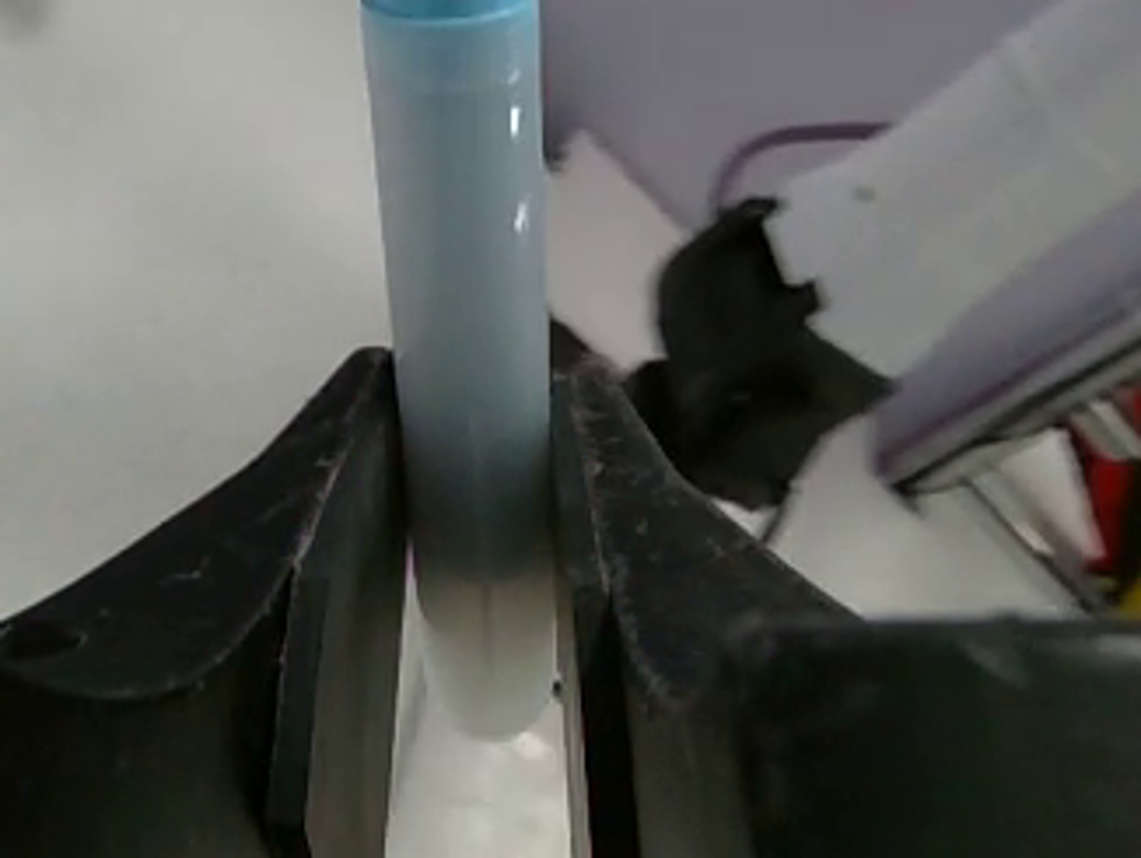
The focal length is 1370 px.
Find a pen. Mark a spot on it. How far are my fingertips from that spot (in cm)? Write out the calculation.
Where the fingertips would meet: at (481, 382), depth ≈ 14.9 cm
Pen: at (449, 1), depth ≈ 10.3 cm
Forward = object depth − fingertip depth = 10.3 − 14.9 = -4.6 cm
Right of the fingertips ≈ -0.1 cm
Down from the fingertips ≈ -3.4 cm
Total distance = √(forward² + right² + down²) = √((-4.6)² + (-0.1)² + (-3.4)²) = 5.7 cm
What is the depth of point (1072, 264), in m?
0.796
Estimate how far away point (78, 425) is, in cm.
39.1
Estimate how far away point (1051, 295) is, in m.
0.808
